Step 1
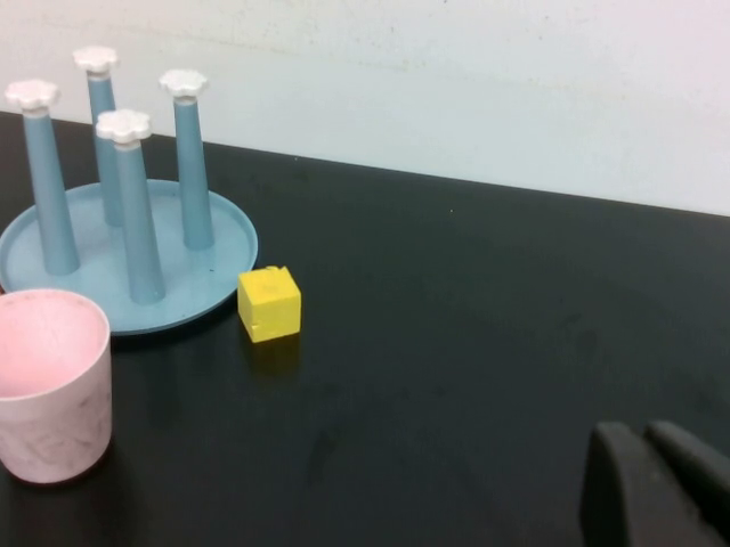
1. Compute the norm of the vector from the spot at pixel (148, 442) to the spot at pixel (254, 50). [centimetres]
approximately 31.3 cm
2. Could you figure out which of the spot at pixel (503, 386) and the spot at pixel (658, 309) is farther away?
the spot at pixel (658, 309)
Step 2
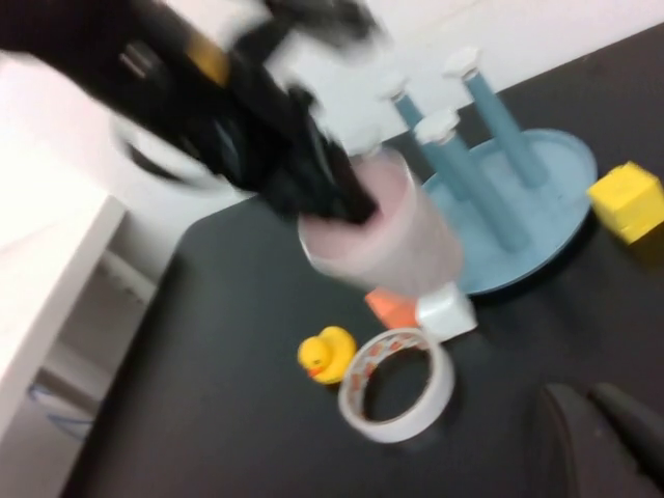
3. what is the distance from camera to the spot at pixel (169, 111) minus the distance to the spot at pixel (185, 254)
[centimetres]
approximately -42.9 cm
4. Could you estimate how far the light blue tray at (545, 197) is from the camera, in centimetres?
approximately 42.2 cm
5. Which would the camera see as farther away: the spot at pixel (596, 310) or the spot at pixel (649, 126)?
the spot at pixel (649, 126)
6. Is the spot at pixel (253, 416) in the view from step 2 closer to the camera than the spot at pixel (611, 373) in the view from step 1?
nope
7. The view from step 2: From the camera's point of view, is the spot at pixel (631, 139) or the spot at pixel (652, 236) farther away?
the spot at pixel (631, 139)
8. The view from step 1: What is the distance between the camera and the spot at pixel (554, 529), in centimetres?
approximately 31.8 cm
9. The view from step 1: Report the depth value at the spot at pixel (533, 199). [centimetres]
approximately 52.9 cm
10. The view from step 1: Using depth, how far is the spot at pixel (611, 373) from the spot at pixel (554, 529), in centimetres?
approximately 11.4 cm
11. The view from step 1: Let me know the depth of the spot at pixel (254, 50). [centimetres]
approximately 51.6 cm
